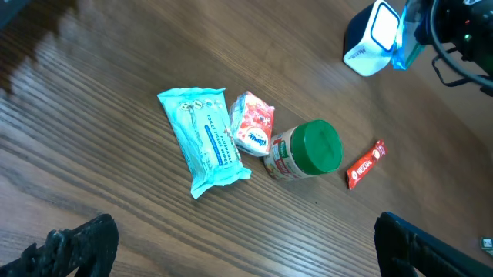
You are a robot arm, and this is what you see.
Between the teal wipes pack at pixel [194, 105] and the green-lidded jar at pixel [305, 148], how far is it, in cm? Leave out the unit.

13.5

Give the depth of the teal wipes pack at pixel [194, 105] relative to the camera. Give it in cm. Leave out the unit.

28.5

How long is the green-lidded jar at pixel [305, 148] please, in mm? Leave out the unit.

100

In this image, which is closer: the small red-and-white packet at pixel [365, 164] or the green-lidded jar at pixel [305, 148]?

green-lidded jar

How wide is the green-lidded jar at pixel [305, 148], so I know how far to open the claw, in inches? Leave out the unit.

2.4

